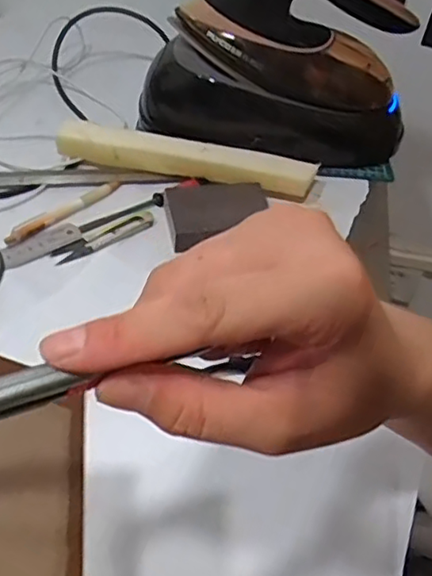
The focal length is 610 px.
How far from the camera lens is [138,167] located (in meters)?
0.663

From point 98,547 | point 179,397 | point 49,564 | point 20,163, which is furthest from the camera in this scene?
point 20,163

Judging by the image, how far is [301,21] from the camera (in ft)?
2.344

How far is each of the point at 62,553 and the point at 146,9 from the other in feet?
3.868

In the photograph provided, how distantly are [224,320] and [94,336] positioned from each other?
38mm

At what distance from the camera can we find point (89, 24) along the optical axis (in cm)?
84.0

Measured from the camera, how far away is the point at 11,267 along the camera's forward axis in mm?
565

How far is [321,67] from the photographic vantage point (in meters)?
0.694

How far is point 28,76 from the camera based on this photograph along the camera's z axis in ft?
2.539

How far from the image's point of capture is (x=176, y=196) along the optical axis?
2.035 feet

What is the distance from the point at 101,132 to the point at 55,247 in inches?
5.83

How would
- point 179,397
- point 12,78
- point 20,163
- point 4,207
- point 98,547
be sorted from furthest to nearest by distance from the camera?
point 12,78, point 20,163, point 4,207, point 98,547, point 179,397

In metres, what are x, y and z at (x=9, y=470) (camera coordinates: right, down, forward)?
(-0.077, 0.067, 0.235)

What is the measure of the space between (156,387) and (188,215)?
1.347 feet

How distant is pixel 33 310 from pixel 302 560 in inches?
11.08

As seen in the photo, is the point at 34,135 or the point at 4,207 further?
the point at 34,135

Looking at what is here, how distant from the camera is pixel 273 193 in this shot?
2.158 feet

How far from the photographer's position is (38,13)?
0.979 metres

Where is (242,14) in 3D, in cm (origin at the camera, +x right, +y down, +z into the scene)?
(3.2, -33.4, 72.3)

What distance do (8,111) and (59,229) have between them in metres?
0.225

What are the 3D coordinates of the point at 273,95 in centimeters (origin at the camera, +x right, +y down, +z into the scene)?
(6.5, -21.9, 67.9)

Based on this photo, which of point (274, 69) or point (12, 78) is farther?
point (12, 78)

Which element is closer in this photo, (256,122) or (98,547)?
(98,547)
